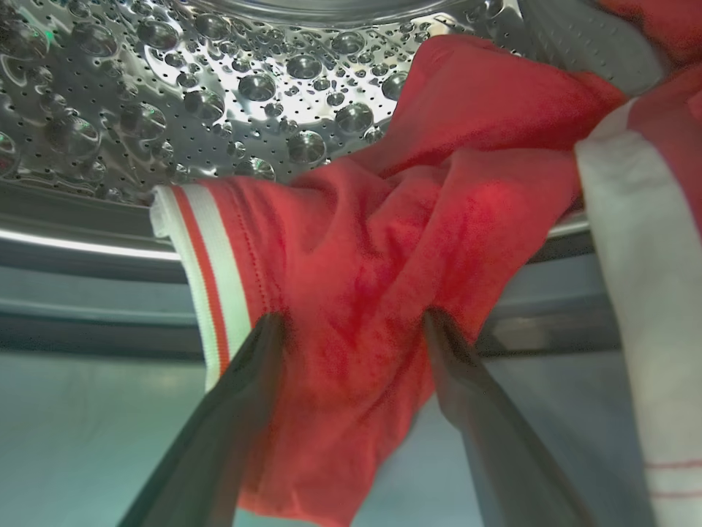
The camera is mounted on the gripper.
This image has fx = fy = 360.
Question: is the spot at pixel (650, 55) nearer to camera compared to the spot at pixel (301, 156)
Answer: Yes

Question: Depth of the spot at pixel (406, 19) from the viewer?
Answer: 275 millimeters

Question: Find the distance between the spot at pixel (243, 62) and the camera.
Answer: 266 millimeters

